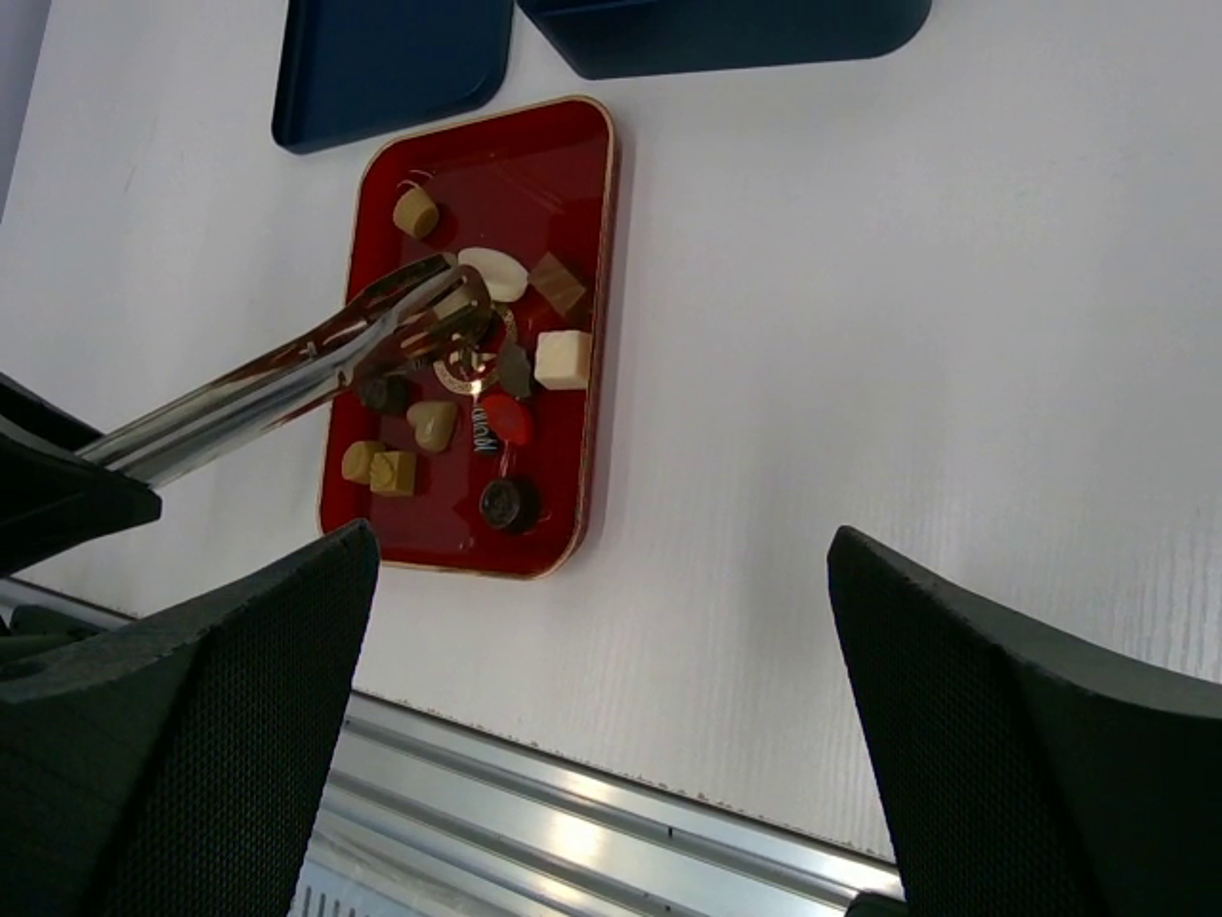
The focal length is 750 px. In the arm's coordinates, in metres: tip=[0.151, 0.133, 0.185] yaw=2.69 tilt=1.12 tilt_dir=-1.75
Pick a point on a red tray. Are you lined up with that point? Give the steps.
Red tray: at (524, 180)
Spot straight below the gripper: (813, 571)
Error right in the image ~ -0.145 m
Error up in the image ~ 0.207 m
Image right, in the arm's axes = (cos(yaw), sin(yaw)) = (cos(2.69), sin(2.69)) = (-0.900, 0.436)
Image up, in the arm's axes = (-sin(yaw), cos(yaw)) = (-0.436, -0.900)
Move = error right * image right + error up * image up = -0.145 * (-0.900, 0.436) + 0.207 * (-0.436, -0.900) = (0.040, -0.250) m
Goal = tip + move = (0.151, 0.133) + (0.040, -0.250) = (0.191, -0.117) m
Length of the move = sqrt(0.040**2 + (-0.250)**2) = 0.253 m
Lined up (within 0.02 m)? 0.253 >= 0.02, so no
